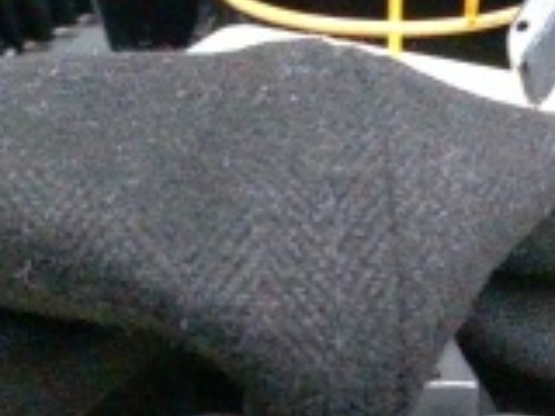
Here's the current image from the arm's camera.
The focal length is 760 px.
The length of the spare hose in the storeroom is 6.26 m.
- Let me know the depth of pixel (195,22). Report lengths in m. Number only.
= 1.860
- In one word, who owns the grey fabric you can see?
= Unknown
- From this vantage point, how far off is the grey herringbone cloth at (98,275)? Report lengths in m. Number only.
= 0.076
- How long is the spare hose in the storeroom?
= The spare hose in the storeroom is 6.26 m long.
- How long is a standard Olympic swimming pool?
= A standard Olympic swimming pool is 50 metres long.
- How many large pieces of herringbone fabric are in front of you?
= Just one.
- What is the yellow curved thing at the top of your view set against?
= It is set against a dark, nearly black background.
